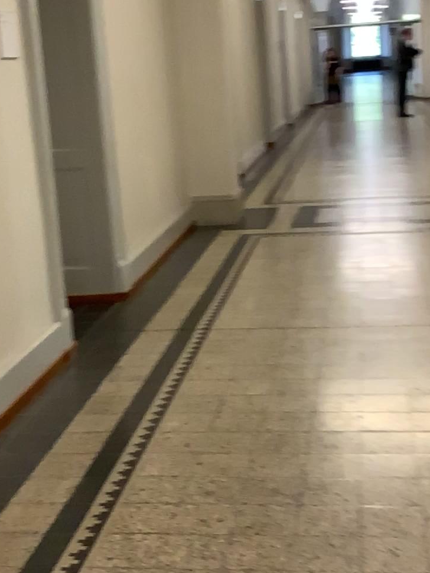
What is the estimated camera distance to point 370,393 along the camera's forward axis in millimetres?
4100

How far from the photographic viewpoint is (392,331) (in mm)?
4917

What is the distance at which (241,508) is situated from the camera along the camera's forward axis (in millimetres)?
3174

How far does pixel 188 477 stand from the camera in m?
3.42

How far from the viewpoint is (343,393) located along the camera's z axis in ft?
13.5

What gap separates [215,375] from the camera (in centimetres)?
444

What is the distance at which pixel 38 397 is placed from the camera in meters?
4.37

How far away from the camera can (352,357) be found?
4561 mm
